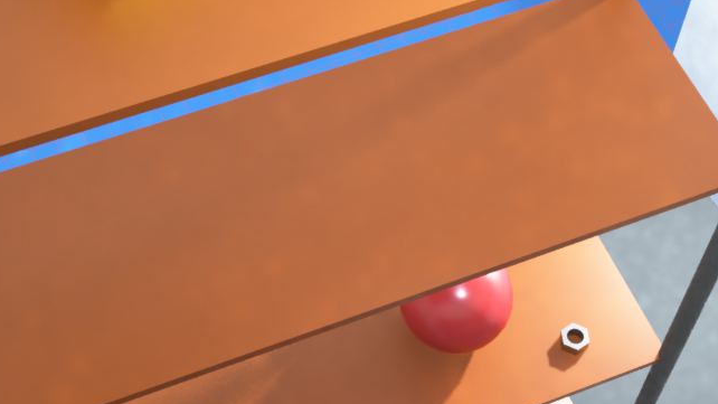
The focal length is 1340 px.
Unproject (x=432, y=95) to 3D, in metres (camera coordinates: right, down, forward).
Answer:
(0.045, -0.065, 0.821)

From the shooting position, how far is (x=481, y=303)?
93.6 centimetres

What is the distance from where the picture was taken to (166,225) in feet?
2.52

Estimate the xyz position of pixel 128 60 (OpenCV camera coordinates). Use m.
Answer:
(-0.091, -0.055, 0.528)

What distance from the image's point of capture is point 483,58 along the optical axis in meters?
0.84

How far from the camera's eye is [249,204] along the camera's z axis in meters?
0.78

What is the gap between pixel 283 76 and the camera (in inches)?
95.62

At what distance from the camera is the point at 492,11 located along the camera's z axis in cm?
252.1

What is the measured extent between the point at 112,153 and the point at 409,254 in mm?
187

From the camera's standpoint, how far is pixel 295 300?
2.435 ft

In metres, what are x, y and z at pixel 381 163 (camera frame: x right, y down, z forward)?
(0.014, -0.022, 0.793)

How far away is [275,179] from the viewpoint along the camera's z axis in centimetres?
78.6

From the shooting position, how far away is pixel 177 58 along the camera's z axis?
52.9 cm
